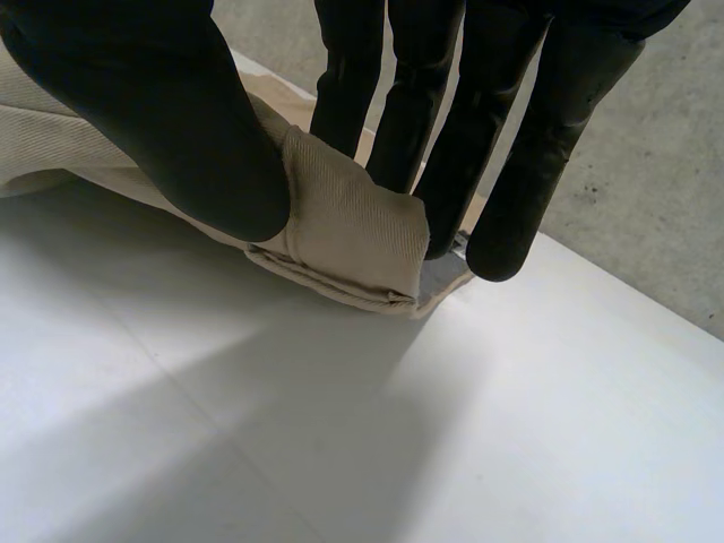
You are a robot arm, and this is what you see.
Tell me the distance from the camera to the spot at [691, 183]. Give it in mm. about 497 mm
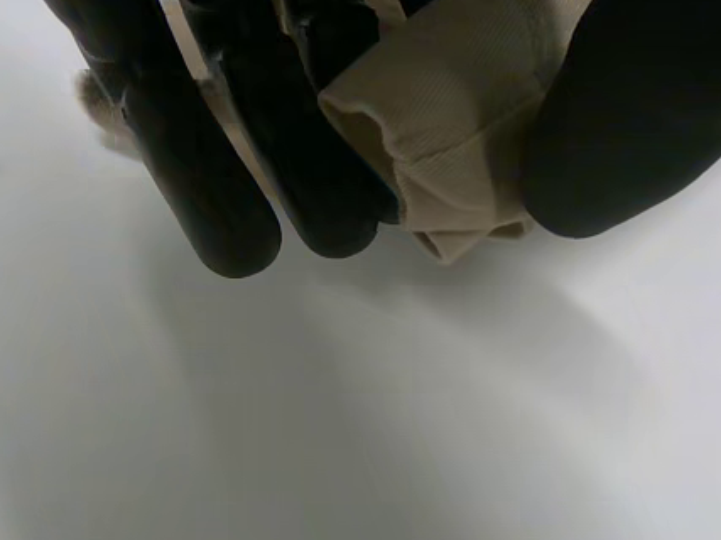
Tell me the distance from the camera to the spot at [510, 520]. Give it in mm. about 281 mm
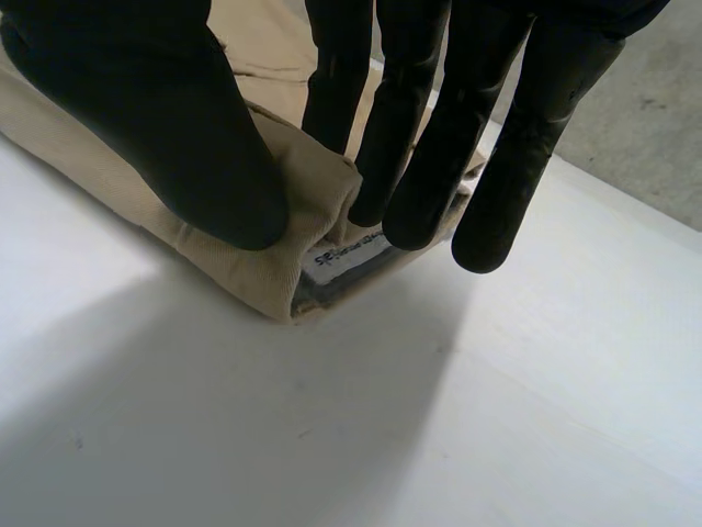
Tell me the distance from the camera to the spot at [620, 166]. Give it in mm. about 584 mm
